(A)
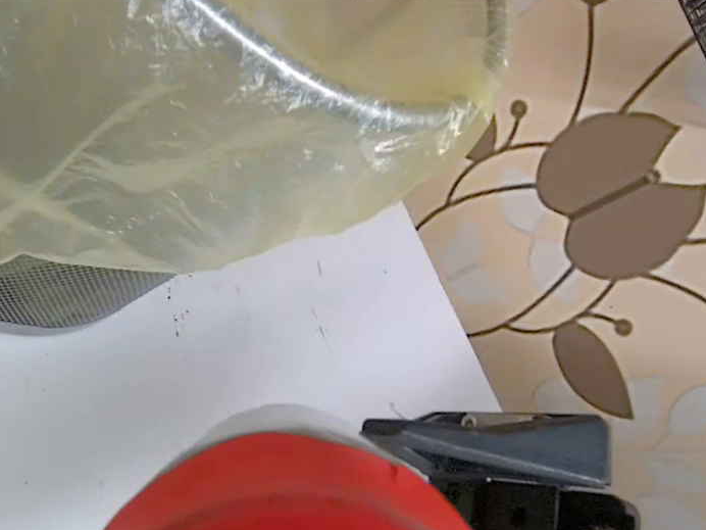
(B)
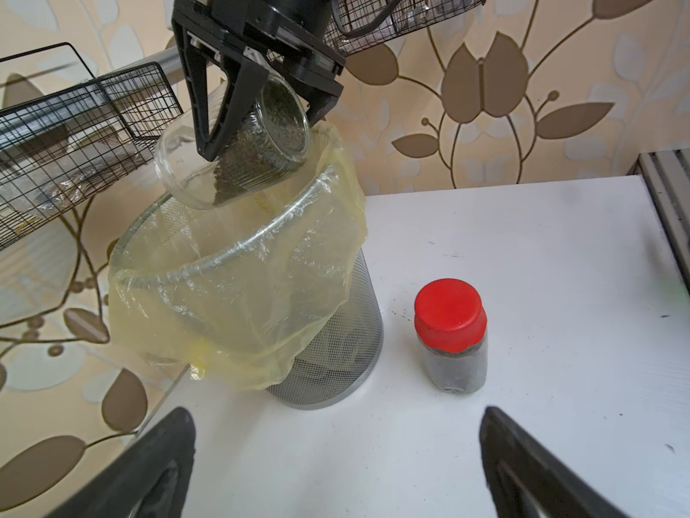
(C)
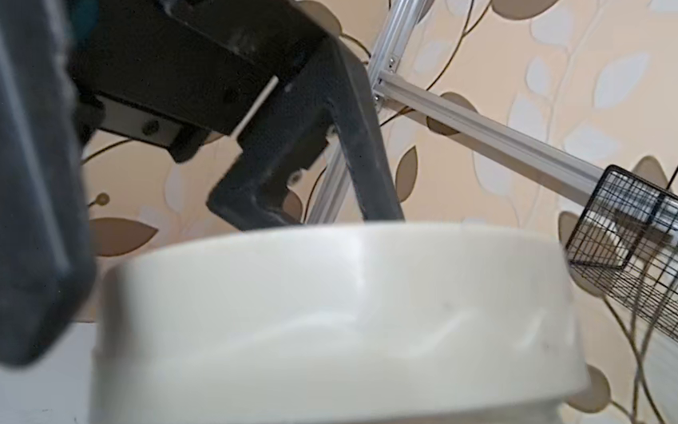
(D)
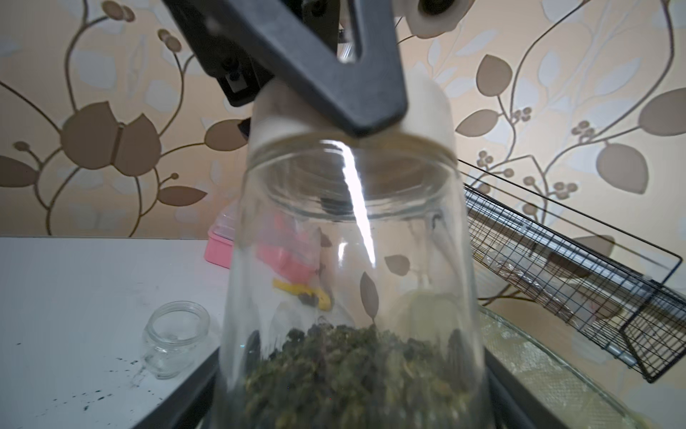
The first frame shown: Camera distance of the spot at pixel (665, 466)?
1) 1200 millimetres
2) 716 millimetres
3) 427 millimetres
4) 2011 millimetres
2)
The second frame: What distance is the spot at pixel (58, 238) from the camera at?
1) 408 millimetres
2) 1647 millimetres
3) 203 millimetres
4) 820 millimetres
1)
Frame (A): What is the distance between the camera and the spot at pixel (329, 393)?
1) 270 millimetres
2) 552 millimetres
2)
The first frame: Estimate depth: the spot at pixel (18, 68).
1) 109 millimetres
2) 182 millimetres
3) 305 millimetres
2)
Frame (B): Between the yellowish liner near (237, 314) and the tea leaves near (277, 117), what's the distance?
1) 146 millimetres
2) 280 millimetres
1)
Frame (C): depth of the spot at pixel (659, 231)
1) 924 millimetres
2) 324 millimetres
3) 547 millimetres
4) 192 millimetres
3)
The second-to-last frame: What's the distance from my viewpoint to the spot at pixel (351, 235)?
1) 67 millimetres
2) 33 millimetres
1)
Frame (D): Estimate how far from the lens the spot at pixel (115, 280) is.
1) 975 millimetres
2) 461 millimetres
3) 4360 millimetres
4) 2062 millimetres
2)
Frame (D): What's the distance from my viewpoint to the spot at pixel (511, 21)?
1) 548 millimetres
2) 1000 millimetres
1)
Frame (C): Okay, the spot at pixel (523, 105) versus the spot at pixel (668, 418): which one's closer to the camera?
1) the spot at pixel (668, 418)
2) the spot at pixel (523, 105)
1)
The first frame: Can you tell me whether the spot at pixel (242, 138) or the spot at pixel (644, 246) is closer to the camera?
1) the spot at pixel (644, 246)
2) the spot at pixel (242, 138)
2)
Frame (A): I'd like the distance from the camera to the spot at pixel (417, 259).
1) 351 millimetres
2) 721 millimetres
2)
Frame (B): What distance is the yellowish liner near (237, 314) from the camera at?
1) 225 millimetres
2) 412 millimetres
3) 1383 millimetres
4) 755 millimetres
1)
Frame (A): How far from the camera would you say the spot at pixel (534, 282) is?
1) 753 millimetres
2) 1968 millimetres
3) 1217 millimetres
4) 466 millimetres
1)
